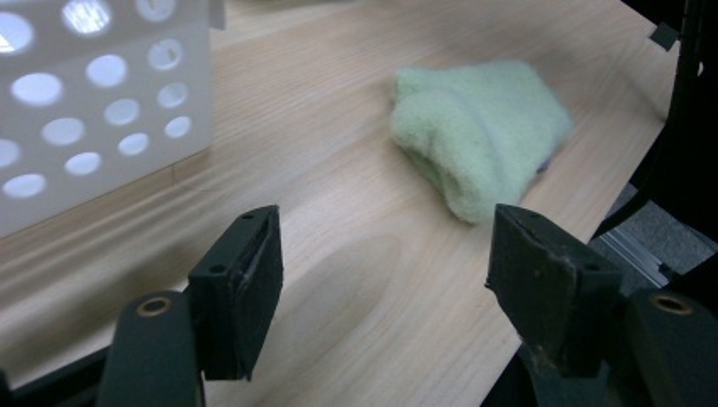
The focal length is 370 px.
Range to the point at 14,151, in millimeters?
Estimated at 93 mm.
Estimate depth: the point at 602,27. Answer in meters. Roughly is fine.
Estimated at 0.31 m.
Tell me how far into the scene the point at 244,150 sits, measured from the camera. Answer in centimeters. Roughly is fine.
About 15 cm.
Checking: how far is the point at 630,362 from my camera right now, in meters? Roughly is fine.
Depth: 0.06 m.
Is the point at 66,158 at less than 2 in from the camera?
no
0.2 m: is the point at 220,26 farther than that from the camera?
no
